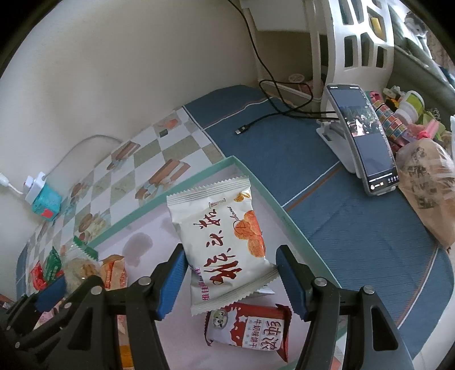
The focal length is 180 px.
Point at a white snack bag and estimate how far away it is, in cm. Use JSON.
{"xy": [222, 236], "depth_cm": 10.9}
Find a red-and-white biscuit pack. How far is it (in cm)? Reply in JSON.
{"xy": [250, 327], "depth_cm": 11.5}
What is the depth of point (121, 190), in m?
0.283
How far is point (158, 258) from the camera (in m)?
0.195
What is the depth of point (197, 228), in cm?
11.3
